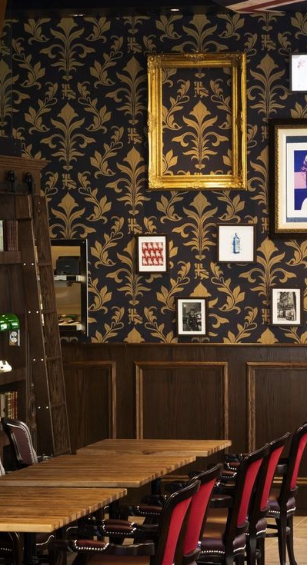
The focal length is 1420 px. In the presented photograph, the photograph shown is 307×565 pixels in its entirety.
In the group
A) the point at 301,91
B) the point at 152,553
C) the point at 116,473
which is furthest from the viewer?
the point at 301,91

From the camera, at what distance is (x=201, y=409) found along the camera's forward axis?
36.4ft

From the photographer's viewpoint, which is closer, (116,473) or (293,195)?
(116,473)

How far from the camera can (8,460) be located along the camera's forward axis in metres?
9.91

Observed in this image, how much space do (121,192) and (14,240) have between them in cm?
171

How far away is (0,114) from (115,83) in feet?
3.09

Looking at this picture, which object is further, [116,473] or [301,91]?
[301,91]

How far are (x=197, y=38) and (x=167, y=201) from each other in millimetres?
1300

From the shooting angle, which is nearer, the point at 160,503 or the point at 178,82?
the point at 160,503

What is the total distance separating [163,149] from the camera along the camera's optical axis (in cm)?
1114

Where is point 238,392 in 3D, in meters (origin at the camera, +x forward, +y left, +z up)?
(11.03, -0.66, -0.85)

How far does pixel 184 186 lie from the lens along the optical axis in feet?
36.4

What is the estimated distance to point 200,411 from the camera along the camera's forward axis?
36.5 ft

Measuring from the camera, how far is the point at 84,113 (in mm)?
11281

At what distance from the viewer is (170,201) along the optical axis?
11167mm

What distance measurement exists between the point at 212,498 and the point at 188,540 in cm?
159

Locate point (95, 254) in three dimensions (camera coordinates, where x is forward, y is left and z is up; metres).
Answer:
(11.31, 0.47, 0.23)

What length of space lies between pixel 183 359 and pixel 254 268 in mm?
903

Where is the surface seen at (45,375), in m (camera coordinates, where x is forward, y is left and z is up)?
(9.76, 0.74, -0.64)

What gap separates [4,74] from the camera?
1133 cm

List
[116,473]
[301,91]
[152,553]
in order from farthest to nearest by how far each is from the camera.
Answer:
[301,91] → [116,473] → [152,553]

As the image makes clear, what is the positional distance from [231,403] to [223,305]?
0.77m

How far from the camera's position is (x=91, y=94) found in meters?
11.2
